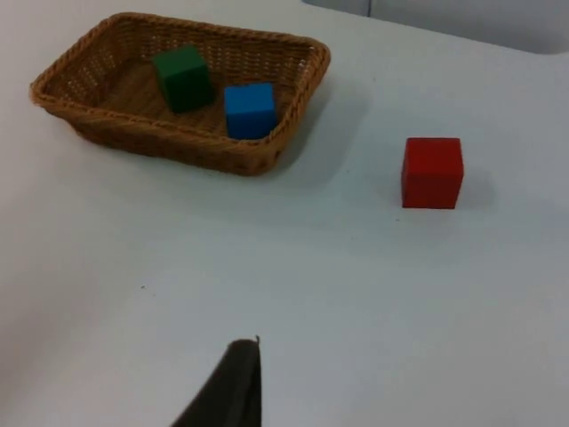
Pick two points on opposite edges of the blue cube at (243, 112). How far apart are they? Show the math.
Physical span ≈ 4.8 cm
Opposite edges: (226, 114), (274, 109)
Apparent span = √((274 - 226)² + (114 - 109)²) = 48 px
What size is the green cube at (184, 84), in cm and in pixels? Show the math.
Physical span ≈ 6.8 cm
Opposite edges: (175, 49), (192, 109)
Apparent span = √((192 - 175)² + (109 - 49)²) = 62 px
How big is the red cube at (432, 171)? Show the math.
Physical span ≈ 6.6 cm
Opposite edges: (432, 138), (432, 208)
Apparent span = 208 - 138 = 70 px
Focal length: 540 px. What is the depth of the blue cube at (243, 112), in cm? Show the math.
Distance = focal length × physical span / apparent span = 540 × 4.8 / 48 = 54.0 cm
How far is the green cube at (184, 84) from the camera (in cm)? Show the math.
Distance = focal length × physical span / apparent span = 540 × 6.8 / 62 = 59.2 cm
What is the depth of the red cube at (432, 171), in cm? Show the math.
Distance = focal length × physical span / apparent span = 540 × 6.6 / 70 = 50.9 cm
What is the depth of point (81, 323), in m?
0.463
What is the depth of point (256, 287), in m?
0.475
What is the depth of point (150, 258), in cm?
50.4
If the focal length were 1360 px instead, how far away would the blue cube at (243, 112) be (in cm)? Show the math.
Distance = focal length × physical span / apparent span = 1360 × 4.8 / 48 = 136.0 cm
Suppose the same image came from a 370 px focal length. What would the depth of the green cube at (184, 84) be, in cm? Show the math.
Distance = focal length × physical span / apparent span = 370 × 6.8 / 62 = 40.6 cm
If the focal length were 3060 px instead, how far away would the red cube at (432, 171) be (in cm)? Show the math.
Distance = focal length × physical span / apparent span = 3060 × 6.6 / 70 = 288.5 cm
